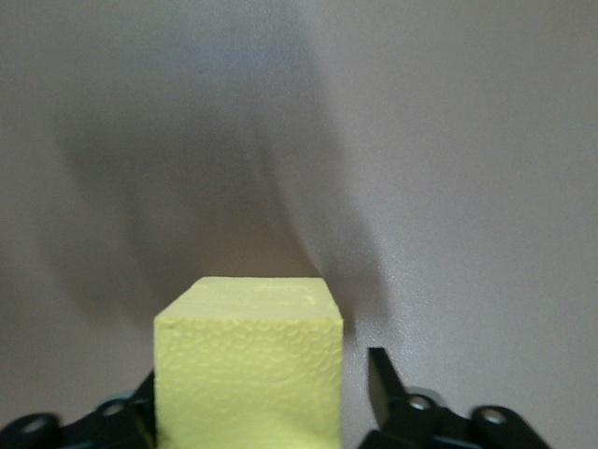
The z-distance from the camera to the yellow block at (248, 365) is 0.104 meters.
The estimated depth of pixel (59, 326) from the camera is 0.171 meters.
Measured from the camera, pixel (112, 287) is 0.170 meters away.
The photo places pixel (313, 87) at a depth of 0.166 meters.
A straight line from the yellow block at (248, 365) to pixel (112, 287) would be 0.100 meters long.
Pixel (559, 381) has a depth from the camera of 0.179 meters.
Of pixel (370, 354) and pixel (383, 124), the more distant from the viewpoint is pixel (383, 124).
